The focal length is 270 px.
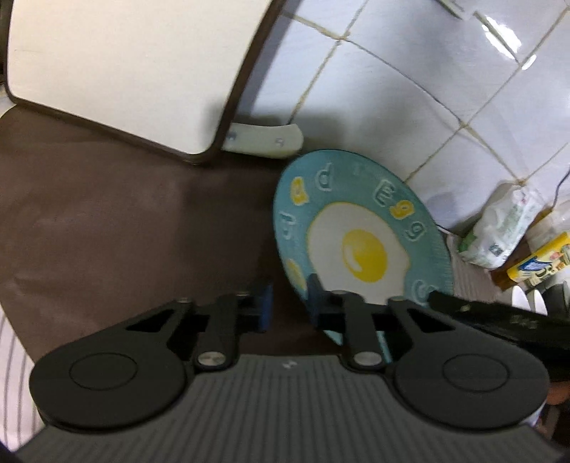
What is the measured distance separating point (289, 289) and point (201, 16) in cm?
19.7

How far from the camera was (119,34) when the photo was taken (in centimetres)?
12.8

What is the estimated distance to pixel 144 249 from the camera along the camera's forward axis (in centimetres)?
15.2

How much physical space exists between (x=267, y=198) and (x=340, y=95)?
0.386ft

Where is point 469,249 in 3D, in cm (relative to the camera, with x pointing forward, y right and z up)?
(31.9, 26.0, -3.9)

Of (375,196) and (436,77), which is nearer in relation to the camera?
(436,77)

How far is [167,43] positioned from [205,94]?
49 mm

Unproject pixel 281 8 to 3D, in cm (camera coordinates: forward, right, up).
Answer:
(13.0, -0.4, 13.5)

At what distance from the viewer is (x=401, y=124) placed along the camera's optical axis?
0.789ft

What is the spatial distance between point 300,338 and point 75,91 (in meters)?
0.268

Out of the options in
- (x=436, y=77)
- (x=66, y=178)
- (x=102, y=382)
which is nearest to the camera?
(x=102, y=382)

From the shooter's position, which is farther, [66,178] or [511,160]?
[511,160]

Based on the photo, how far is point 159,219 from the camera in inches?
6.60

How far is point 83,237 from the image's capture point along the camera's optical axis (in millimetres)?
135

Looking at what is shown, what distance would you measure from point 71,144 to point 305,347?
238 mm

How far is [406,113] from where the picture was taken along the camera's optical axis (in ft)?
0.753

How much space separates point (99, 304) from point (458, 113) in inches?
13.22

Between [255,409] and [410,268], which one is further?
[410,268]

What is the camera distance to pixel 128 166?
6.89 inches

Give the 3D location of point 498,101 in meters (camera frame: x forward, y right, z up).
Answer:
(0.189, 0.216, 0.123)

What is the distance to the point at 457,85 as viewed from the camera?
0.630 ft

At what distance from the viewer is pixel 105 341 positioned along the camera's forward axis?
0.059 meters

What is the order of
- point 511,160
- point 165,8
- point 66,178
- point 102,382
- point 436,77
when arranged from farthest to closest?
point 511,160
point 436,77
point 66,178
point 165,8
point 102,382
